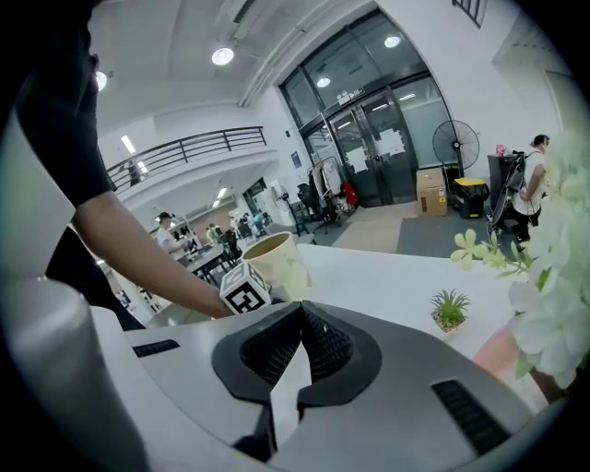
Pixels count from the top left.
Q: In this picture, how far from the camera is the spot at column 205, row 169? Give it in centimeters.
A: approximately 293.5 centimeters
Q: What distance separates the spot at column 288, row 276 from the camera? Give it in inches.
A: approximately 15.3 inches
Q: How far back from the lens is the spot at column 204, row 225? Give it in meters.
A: approximately 5.095 meters
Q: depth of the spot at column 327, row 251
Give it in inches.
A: approximately 25.2 inches
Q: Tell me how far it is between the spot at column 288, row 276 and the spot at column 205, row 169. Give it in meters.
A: approximately 3.968 meters
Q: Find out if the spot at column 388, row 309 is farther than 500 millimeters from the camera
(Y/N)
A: N
